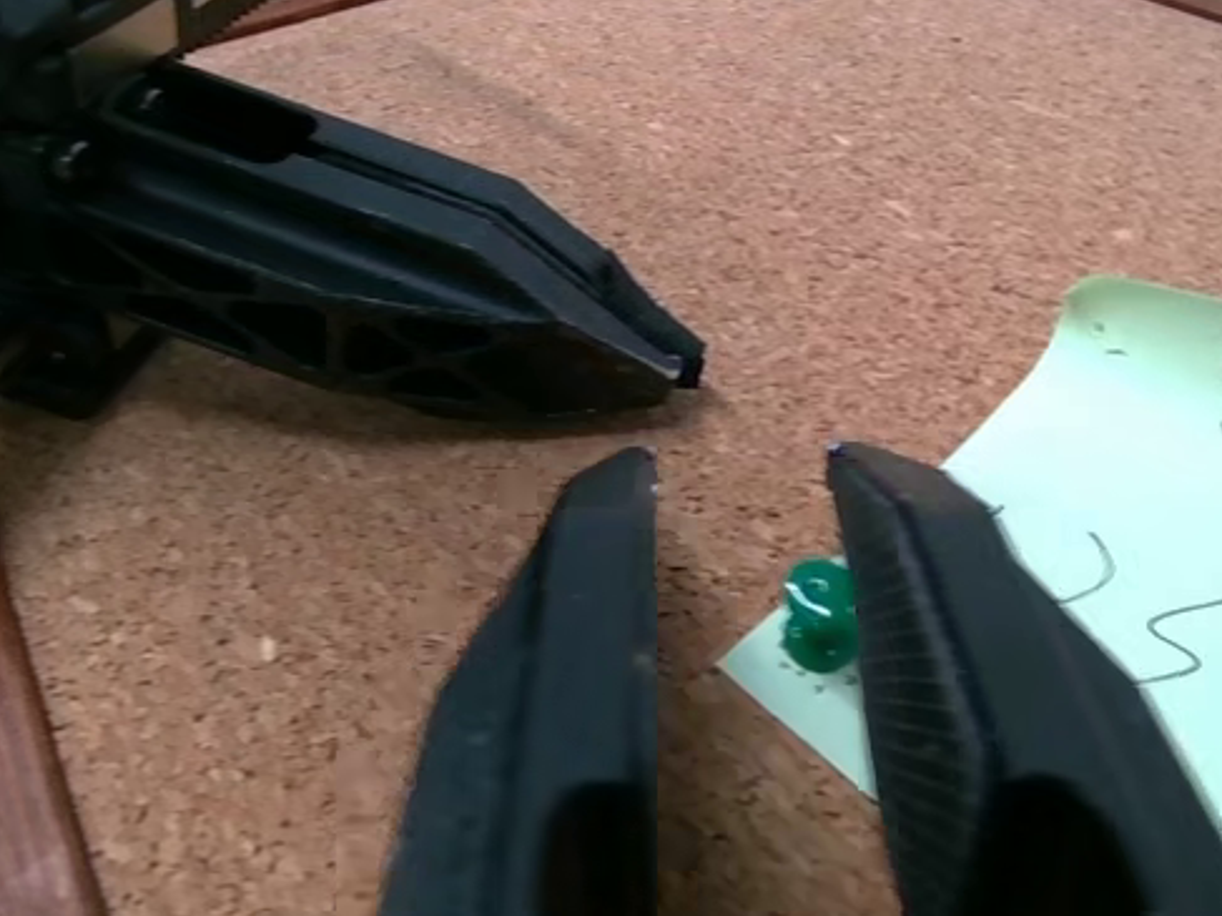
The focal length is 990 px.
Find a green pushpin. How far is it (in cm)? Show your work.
Position in the image: (819, 613)
Edges: (819, 558), (819, 673)
Size in the image = 673 - 558 = 115 px
True size ≈ 1.2 cm
Depth = focal length × true size / size in the image = 990 × 1.2 / 115 = 10.3 cm
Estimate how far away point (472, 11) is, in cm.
23.8
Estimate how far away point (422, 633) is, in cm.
10.5
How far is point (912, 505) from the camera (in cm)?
8.3
